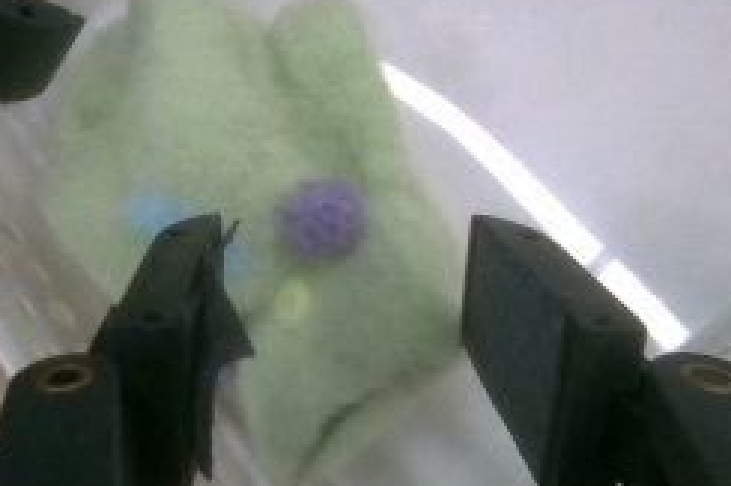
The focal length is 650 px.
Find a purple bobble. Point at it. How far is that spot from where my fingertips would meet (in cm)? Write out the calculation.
Where the fingertips would meet: pixel (336, 258), depth ≈ 11.2 cm
Purple bobble: pixel (323, 210), depth ≈ 12.5 cm
Forward = object depth − fingertip depth = 12.5 − 11.2 = 1.3 cm
Right of the fingertips ≈ -0.1 cm
Down from the fingertips ≈ -0.9 cm
Distance = √(forward² + right² + down²) = √(1.3² + (-0.1)² + (-0.9)²) = 1.6 cm
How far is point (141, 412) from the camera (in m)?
0.070
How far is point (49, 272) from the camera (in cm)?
18.5
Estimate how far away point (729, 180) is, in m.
0.150
